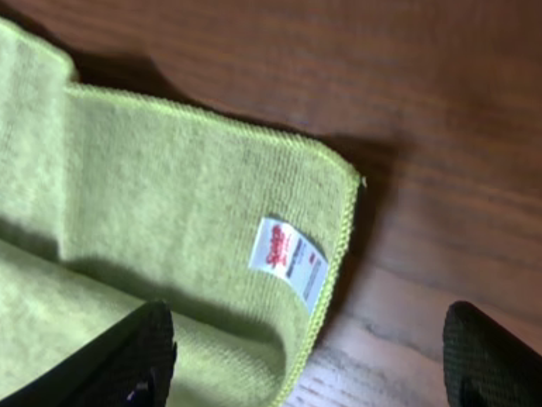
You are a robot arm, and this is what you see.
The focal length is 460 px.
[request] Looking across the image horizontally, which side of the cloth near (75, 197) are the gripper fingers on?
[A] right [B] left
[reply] [A]
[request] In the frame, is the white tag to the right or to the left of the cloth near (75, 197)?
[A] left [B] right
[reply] [B]
